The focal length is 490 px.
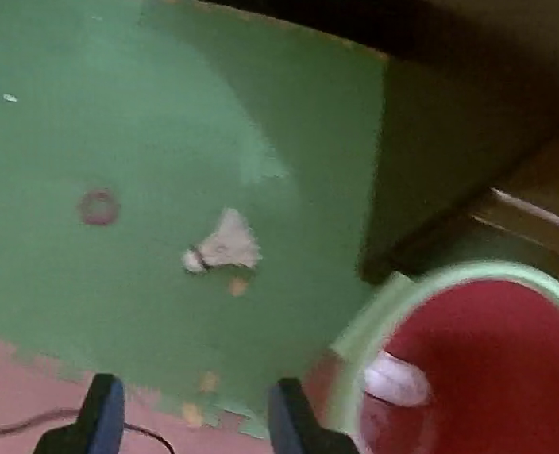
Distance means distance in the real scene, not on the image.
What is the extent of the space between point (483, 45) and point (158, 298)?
43.7 centimetres

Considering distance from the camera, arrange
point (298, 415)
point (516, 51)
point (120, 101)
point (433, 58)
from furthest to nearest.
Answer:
1. point (120, 101)
2. point (433, 58)
3. point (516, 51)
4. point (298, 415)

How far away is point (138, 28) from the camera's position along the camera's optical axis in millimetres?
663

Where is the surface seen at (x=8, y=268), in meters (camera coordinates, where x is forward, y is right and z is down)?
(0.523, -0.326, 0.047)

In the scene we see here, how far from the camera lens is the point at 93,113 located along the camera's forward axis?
0.607 m

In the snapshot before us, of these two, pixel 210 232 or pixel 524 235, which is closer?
pixel 524 235

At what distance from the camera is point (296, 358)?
0.559 metres

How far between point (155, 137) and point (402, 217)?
1.075ft

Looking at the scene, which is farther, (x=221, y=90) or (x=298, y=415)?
(x=221, y=90)

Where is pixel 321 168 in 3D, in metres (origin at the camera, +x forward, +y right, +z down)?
(0.641, 0.056, -0.077)

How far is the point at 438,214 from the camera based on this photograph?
40.7 cm

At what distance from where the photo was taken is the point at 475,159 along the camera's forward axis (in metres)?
0.361

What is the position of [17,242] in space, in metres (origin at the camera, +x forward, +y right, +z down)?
(0.535, -0.318, 0.015)

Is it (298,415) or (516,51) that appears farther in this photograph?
(516,51)

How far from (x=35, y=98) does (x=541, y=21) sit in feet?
1.997

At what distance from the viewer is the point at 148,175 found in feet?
1.947

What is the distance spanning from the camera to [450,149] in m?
0.414

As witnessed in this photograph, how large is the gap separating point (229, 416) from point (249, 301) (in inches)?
5.39

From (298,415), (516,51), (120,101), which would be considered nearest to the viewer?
(298,415)

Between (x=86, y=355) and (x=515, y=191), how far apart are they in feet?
1.529

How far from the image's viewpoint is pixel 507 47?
1.095 feet

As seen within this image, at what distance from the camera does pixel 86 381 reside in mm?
501
